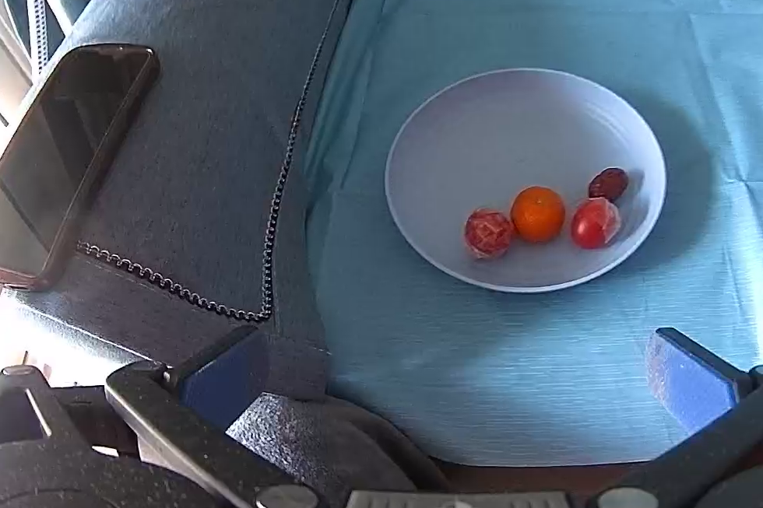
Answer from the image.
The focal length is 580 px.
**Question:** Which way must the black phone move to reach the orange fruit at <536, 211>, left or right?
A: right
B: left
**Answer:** A

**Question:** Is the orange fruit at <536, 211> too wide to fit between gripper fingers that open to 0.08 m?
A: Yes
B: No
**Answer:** B

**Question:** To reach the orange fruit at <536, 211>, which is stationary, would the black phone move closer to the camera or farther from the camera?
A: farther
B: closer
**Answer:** A

